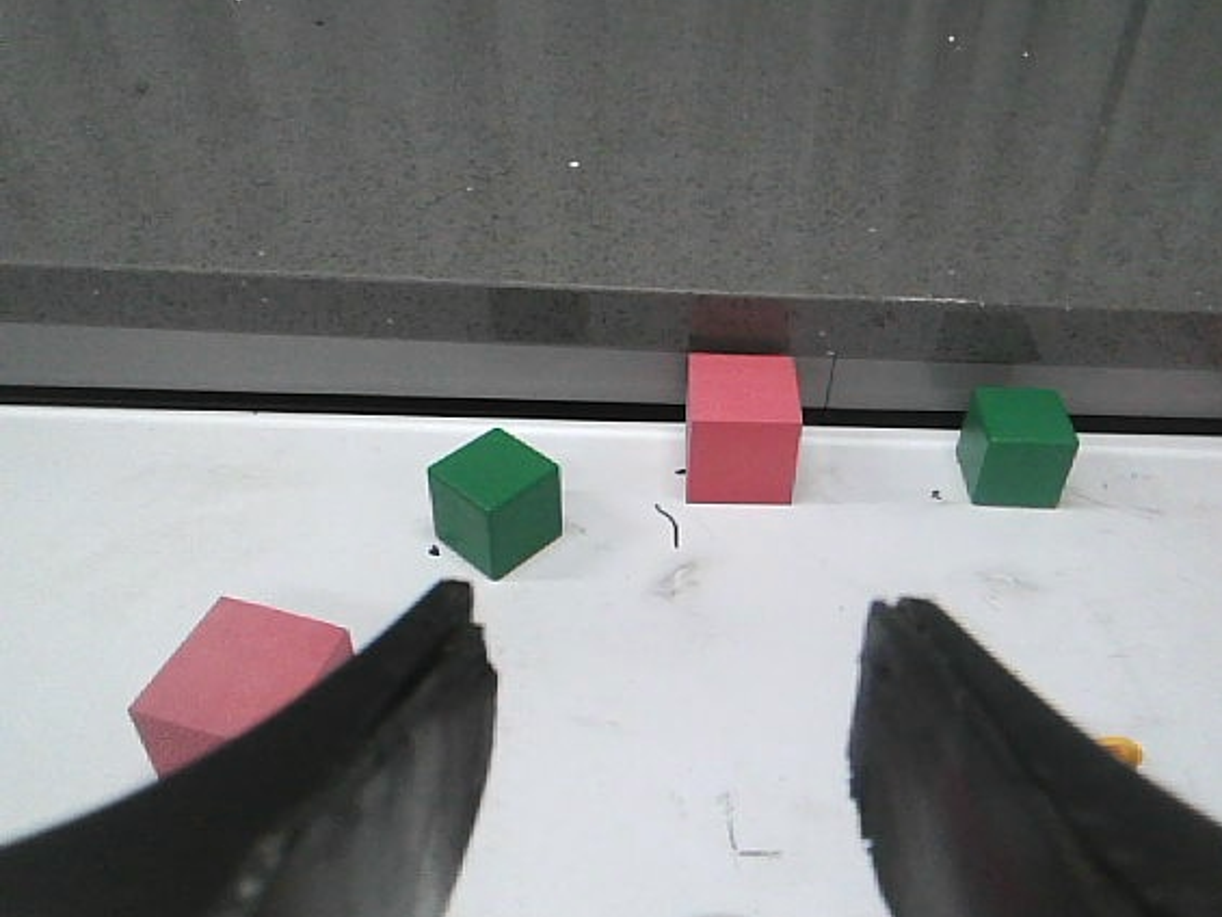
**Question:** Which way in the image should the pink cube at <251, 656> be dragged so it ends up nearer the green cube at <498, 489>, right or left?
**Answer:** right

**Question:** To stop the pink cube at <251, 656> from being pushed sideways into the green cube at <498, 489>, which side of the pink cube at <251, 656> should a stopper go on, left or right, as the camera sees it?
**Answer:** right

